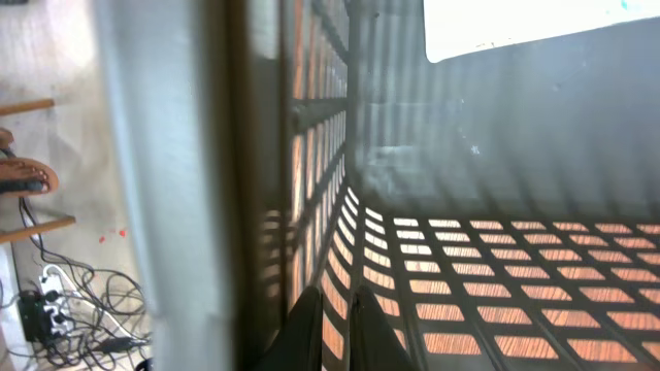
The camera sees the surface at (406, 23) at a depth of 28.9 cm.
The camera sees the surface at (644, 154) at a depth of 29.6 cm.
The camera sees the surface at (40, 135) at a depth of 117.9 cm.
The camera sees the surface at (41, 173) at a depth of 103.7 cm.
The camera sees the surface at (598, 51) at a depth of 27.6 cm.
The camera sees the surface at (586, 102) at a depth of 28.8 cm.
